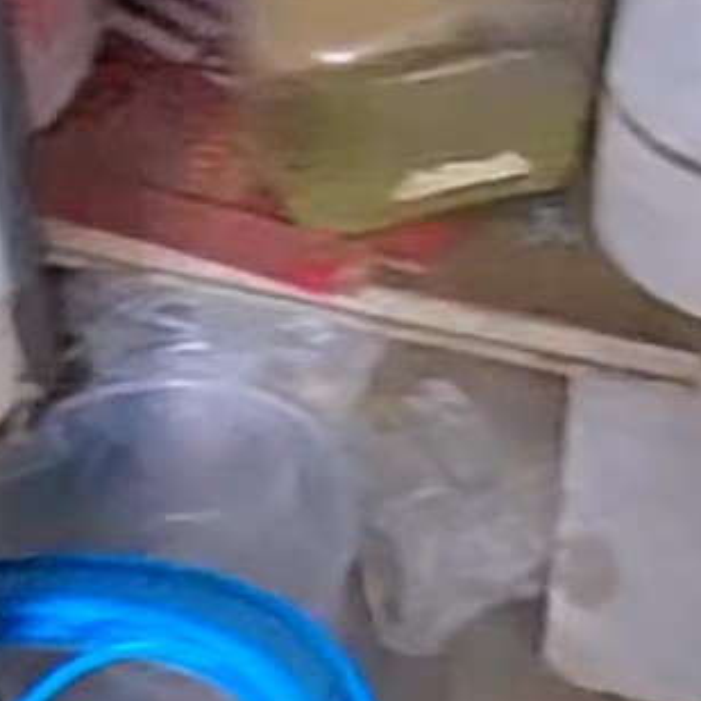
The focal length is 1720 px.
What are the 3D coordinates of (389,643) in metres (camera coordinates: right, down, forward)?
(0.025, 0.185, 1.094)

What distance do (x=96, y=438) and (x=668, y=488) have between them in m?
0.378

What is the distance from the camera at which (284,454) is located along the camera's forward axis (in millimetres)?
1152

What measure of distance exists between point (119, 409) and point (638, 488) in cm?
35.1

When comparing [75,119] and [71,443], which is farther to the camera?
[71,443]

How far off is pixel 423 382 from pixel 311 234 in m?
0.179

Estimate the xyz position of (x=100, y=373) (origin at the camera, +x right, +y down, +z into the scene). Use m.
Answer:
(-0.158, 0.014, 1.092)

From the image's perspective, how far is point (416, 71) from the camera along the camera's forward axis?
2.704ft

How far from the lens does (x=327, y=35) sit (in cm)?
89.1

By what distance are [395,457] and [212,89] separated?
0.785 feet

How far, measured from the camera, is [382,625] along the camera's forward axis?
1.091 m

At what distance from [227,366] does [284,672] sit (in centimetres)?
28.9

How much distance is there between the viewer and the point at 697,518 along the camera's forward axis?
0.964m

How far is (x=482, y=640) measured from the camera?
1.052 m

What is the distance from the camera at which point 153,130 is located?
3.092 feet

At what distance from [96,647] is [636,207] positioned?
0.363 metres

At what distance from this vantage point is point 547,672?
1.043 meters

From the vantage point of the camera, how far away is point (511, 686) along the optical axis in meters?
1.035

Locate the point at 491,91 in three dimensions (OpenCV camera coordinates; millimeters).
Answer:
(70, -129, 847)
